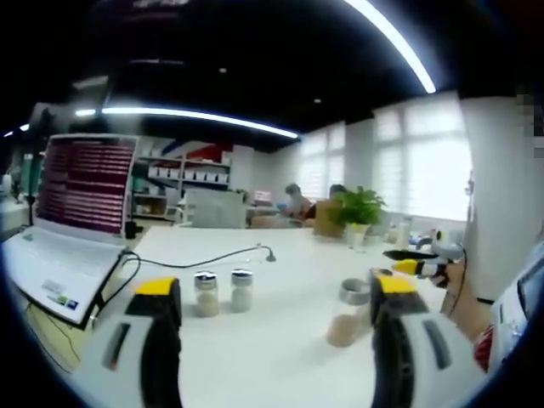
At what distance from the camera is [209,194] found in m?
1.586

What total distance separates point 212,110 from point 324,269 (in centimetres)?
394.2

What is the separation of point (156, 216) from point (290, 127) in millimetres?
4435

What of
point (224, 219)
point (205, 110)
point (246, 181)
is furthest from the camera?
point (246, 181)

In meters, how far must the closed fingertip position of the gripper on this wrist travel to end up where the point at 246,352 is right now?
0.209

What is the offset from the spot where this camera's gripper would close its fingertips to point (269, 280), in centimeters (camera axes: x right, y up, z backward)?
(-1.6, -18.4, -36.6)

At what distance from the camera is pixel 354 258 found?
28.57 inches

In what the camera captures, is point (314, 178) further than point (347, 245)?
Yes

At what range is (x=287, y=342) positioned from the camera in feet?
0.773

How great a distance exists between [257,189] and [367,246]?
4.805 meters

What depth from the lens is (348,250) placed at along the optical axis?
867mm

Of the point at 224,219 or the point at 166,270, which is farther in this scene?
the point at 224,219

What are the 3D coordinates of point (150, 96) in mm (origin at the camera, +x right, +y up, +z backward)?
(-2489, 2067, -2354)

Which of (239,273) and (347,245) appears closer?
(239,273)

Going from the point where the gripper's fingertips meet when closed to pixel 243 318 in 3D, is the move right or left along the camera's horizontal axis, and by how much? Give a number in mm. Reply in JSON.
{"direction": "left", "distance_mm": 63}

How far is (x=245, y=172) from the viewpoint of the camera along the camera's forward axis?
17.798 ft

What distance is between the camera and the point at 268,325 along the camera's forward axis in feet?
0.930

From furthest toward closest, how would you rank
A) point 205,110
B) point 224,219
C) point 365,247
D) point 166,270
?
point 205,110 → point 224,219 → point 365,247 → point 166,270

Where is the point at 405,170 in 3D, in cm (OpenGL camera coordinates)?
(189.9, 45.3, -205.7)

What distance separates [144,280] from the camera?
0.336 m

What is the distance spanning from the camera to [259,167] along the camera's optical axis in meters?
5.651

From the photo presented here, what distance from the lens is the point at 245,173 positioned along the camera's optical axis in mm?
5424

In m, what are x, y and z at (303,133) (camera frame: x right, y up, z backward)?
(0.731, 1.786, -4.411)

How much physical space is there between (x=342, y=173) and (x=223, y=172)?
3455 millimetres

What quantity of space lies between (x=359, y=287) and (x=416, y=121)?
281.2 centimetres

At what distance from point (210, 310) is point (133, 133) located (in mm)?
5633

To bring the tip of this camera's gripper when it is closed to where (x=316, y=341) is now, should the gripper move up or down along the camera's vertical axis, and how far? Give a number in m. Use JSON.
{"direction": "down", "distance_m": 0.200}
